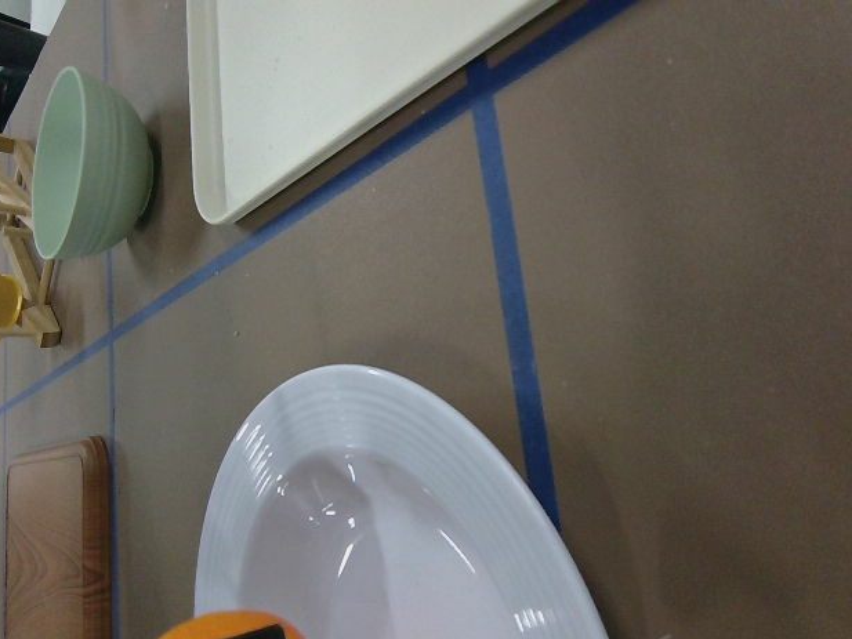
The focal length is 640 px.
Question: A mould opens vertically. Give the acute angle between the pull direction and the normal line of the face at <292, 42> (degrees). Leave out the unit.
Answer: 1

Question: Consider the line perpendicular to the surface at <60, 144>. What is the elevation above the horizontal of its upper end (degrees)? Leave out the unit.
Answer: 31

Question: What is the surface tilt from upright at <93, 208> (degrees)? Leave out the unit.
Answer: 13

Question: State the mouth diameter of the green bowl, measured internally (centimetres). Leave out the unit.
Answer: 12.8

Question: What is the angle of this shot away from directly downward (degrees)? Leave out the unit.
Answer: 46

